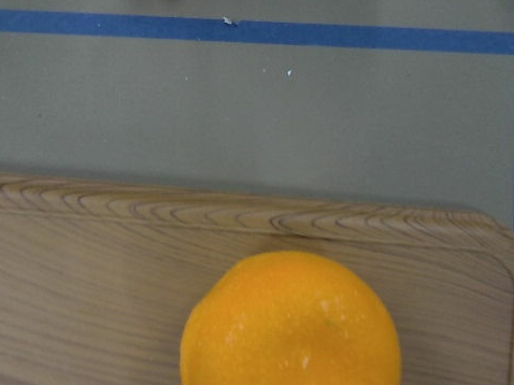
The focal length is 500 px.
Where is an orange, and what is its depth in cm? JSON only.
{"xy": [290, 327], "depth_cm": 15.8}
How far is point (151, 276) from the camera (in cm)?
20.8
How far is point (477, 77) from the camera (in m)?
0.224
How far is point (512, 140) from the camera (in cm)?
22.3
